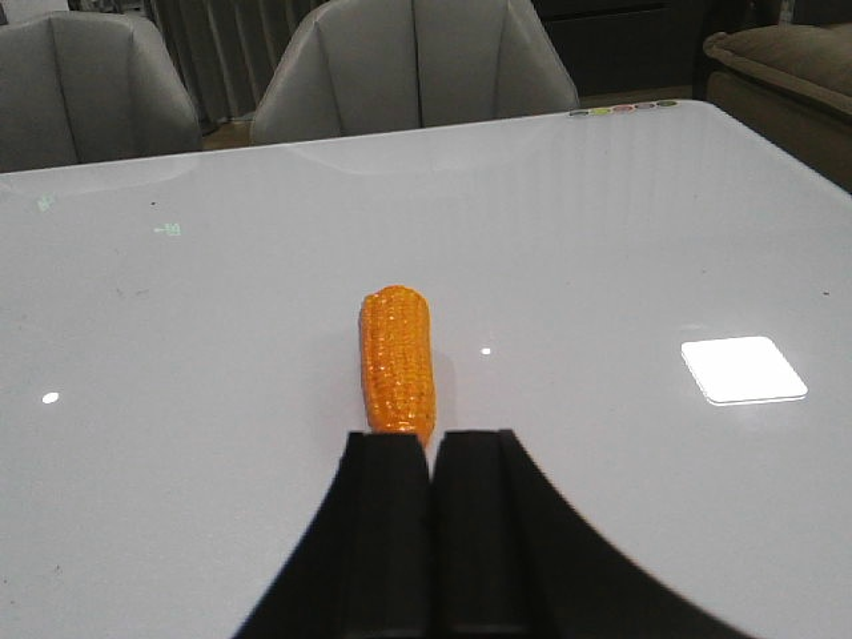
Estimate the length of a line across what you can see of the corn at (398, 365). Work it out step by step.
Actual size ~ 3.8 cm
Opposite edges: (363, 367), (431, 364)
Apparent size = sqrt((431 - 363)**2 + (367 - 364)**2) = 68 px
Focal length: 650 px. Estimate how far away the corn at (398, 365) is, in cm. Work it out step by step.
Depth = focal length * actual size / apparent size = 650 * 3.8 / 68 = 36.3 cm
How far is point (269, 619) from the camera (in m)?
0.07
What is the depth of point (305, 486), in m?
0.34
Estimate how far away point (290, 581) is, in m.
0.08
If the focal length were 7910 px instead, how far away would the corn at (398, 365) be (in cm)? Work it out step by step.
Depth = focal length * actual size / apparent size = 7910 * 3.8 / 68 = 442.0 cm
